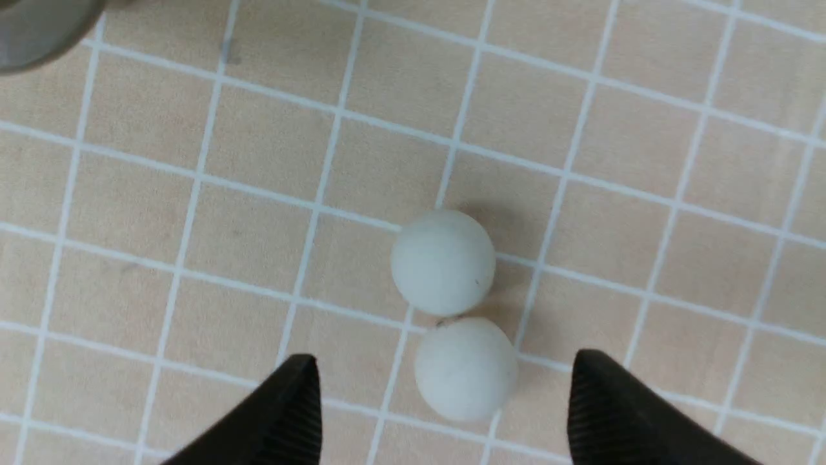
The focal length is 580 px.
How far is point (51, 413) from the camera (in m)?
0.239
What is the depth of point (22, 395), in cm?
23.7
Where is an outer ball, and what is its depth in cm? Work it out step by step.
Location: (465, 368)
Edge pixels: (461, 318), (471, 422)
Apparent size = sqrt((471 - 461)^2 + (422 - 318)^2) = 104 px
Physical size ≈ 3.7 cm
Distance = focal length * physical size / apparent size = 580 * 3.7 / 104 = 20.6 cm
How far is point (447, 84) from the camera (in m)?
0.231
